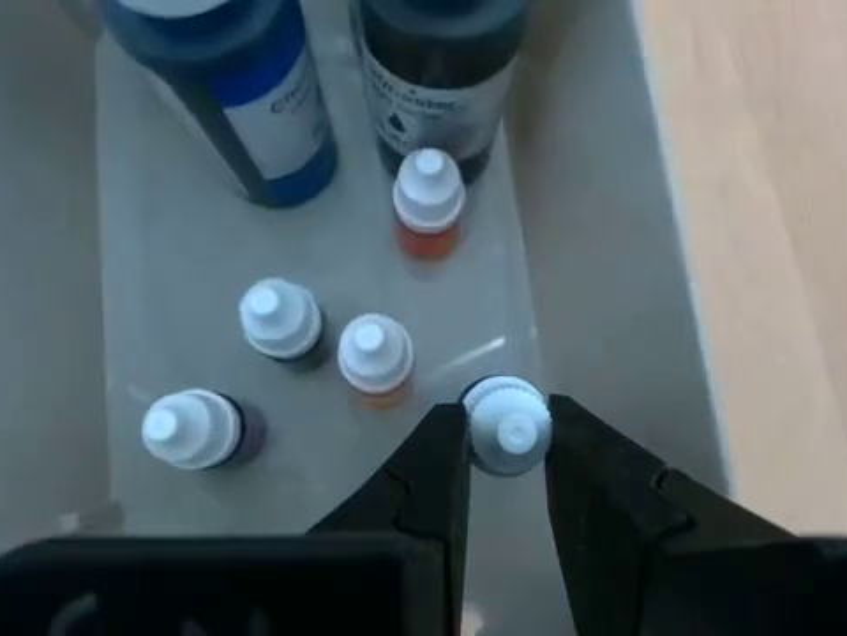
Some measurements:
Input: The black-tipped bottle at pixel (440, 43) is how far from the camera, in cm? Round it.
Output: 10 cm
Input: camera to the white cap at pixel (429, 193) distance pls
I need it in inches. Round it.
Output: 5 in
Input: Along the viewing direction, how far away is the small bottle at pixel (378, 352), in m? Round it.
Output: 0.13 m
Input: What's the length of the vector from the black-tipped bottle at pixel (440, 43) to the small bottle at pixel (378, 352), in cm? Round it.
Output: 7 cm
